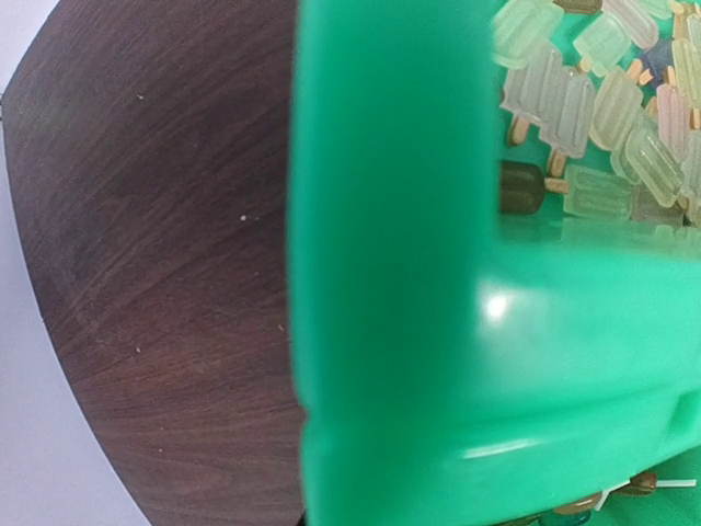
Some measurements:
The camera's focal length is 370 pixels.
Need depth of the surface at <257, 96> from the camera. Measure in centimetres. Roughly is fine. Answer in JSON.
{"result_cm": 16}
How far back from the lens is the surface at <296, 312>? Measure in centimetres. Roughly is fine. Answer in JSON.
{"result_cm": 17}
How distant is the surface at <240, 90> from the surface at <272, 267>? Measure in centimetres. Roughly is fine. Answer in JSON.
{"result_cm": 9}
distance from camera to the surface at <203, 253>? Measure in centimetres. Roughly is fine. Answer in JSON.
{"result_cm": 18}
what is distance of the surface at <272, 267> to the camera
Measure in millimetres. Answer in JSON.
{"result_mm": 171}
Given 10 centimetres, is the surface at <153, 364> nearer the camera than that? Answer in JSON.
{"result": false}
